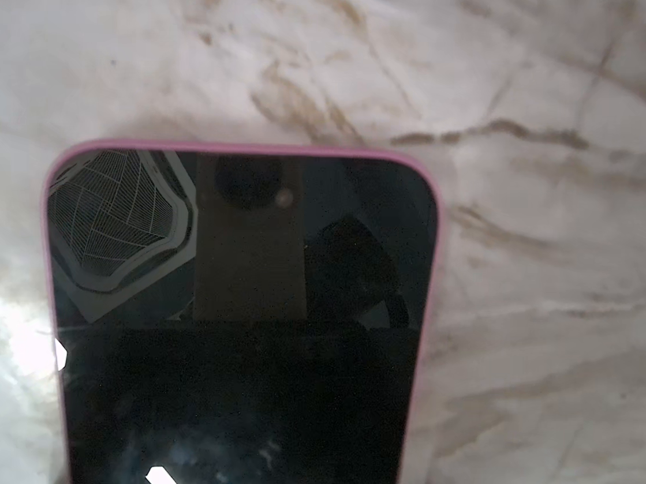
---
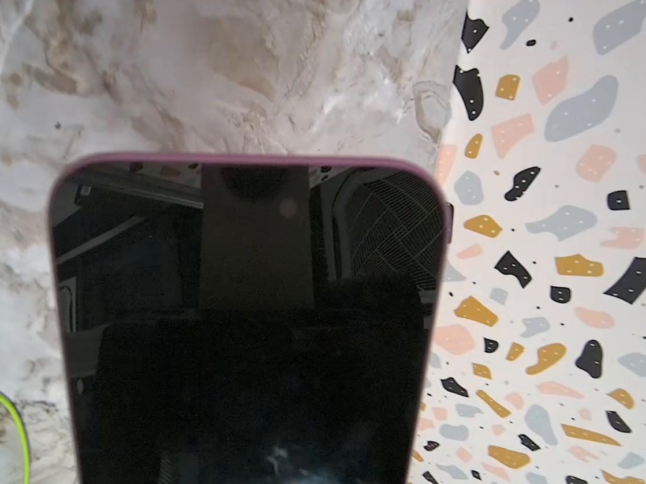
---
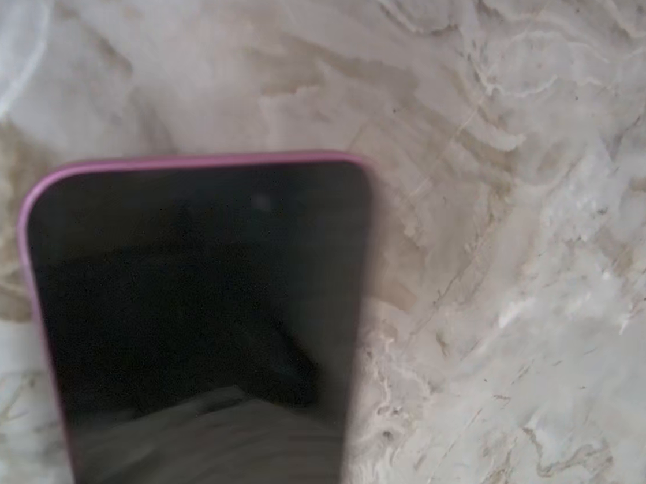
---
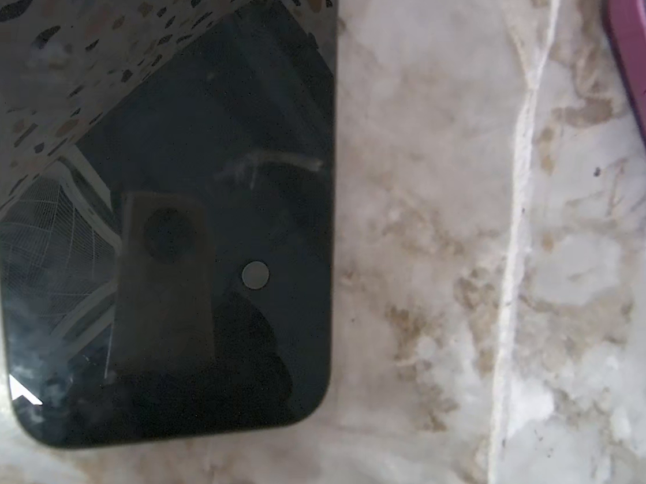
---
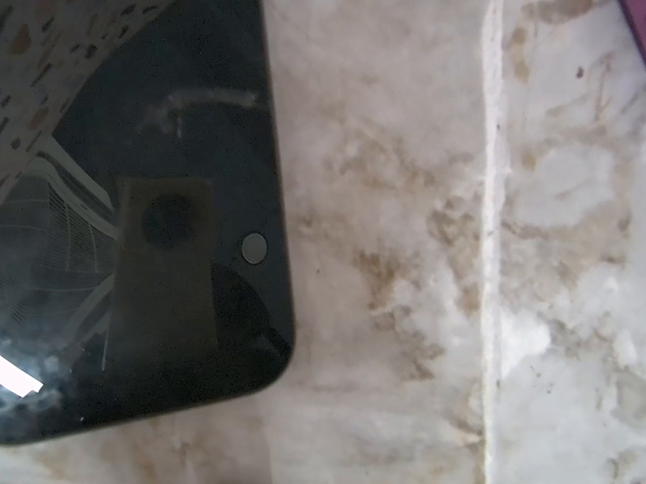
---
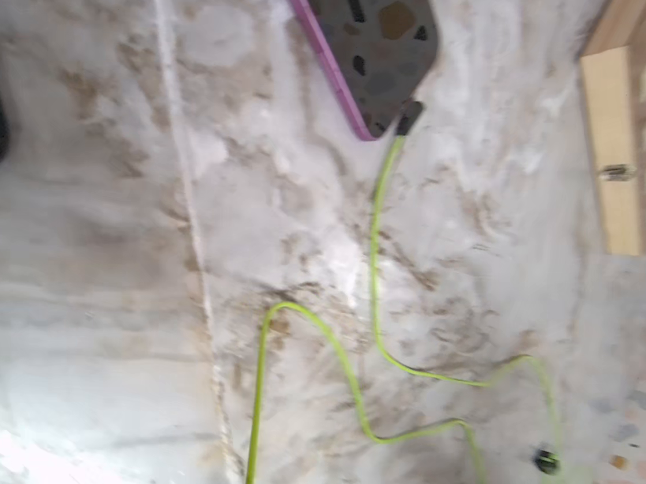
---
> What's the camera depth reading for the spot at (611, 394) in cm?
66.7 cm
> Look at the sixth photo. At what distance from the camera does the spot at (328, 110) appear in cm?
19.6 cm
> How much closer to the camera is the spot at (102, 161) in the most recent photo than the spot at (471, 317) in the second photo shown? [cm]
46.1 cm
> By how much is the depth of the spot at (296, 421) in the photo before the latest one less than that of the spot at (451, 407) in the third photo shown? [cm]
8.0 cm
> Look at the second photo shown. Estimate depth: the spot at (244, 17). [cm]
21.0 cm
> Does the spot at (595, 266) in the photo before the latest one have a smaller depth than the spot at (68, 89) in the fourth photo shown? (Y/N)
N
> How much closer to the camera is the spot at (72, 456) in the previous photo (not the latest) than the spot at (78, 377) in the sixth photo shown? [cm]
5.4 cm
